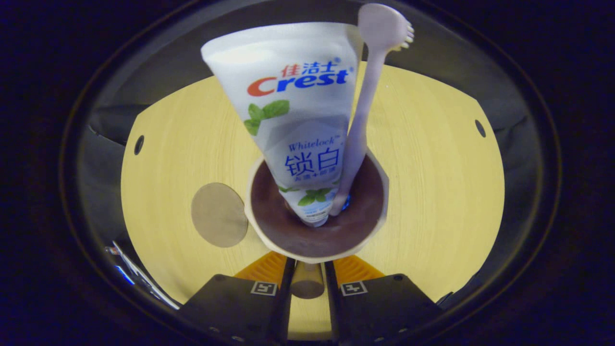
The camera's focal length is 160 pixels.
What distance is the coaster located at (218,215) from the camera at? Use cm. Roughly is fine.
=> 15cm.
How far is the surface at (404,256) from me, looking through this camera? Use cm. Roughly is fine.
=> The depth is 14cm.
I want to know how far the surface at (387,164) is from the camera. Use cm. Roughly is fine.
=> 16cm, roughly.
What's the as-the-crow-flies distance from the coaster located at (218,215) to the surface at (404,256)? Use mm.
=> ~232mm
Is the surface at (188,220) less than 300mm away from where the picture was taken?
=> yep
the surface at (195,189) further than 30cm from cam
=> nope
